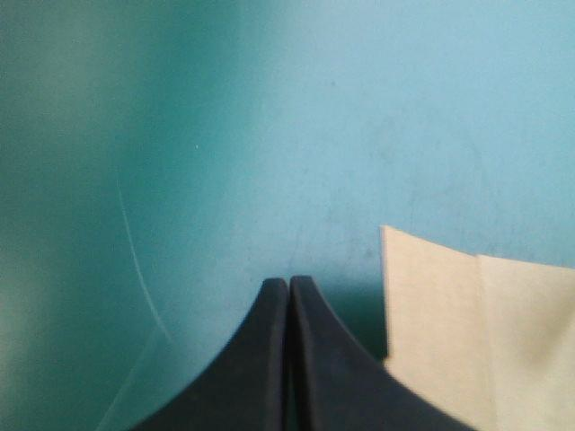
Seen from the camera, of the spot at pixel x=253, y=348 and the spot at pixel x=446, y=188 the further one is the spot at pixel x=446, y=188.
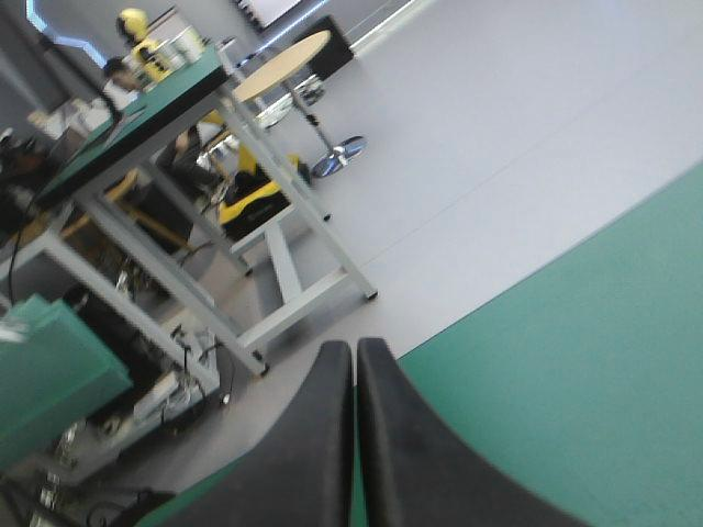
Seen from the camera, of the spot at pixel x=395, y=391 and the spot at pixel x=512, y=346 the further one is the spot at pixel x=512, y=346.
